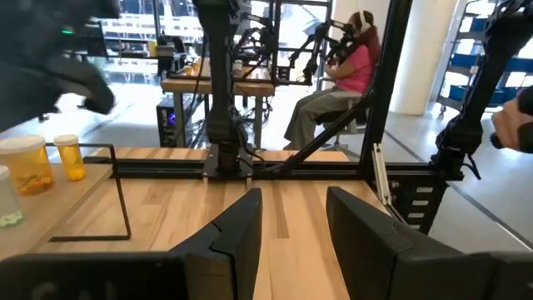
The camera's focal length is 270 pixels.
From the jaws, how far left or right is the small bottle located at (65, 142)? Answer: 27.8 centimetres left.
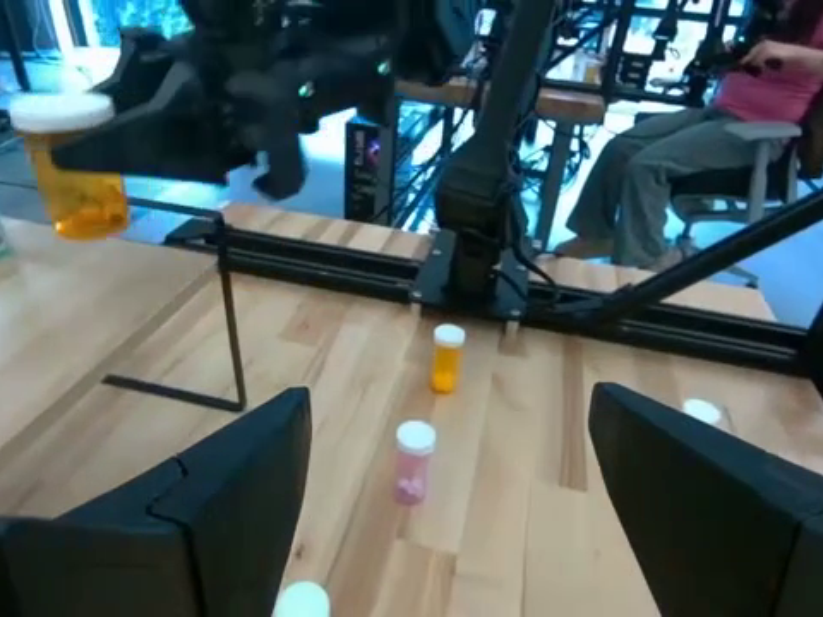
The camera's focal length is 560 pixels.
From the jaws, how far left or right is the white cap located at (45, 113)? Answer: 18.2 centimetres left.
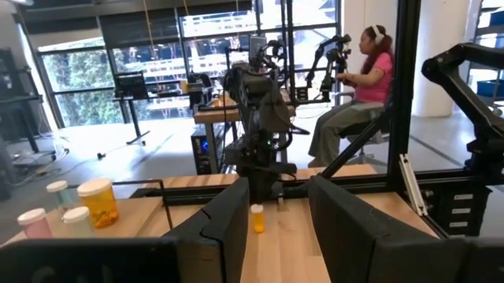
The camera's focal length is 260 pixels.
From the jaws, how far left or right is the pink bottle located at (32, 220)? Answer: 28.7 centimetres left.
